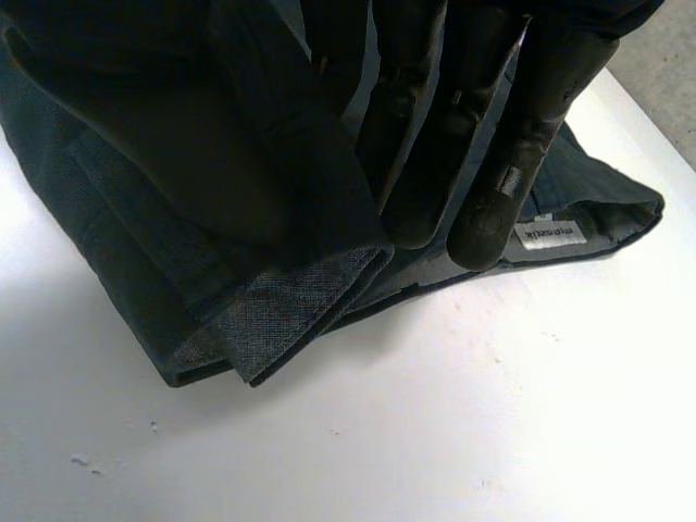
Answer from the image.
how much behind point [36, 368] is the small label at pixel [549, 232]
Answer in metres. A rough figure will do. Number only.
0.15
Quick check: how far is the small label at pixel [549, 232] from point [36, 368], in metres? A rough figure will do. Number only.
0.26
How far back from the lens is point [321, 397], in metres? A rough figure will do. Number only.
0.15
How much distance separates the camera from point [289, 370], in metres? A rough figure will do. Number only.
0.14
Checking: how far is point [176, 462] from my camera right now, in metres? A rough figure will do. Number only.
0.12
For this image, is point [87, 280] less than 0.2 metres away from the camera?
yes
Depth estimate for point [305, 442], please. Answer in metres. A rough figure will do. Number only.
0.13
